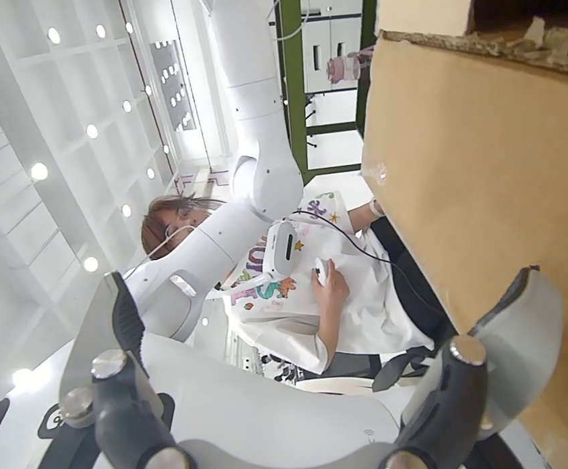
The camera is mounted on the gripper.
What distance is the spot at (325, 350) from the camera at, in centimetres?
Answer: Estimated at 82.9 centimetres.
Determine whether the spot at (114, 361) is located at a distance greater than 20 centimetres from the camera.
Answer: No.
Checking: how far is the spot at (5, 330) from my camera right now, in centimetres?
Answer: The spot at (5, 330) sits about 418.9 centimetres away.
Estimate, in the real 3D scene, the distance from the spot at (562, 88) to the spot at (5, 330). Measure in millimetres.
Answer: Around 5752 millimetres.
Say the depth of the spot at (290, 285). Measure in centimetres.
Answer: Close to 85.9 centimetres.
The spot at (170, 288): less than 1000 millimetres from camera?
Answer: Yes.
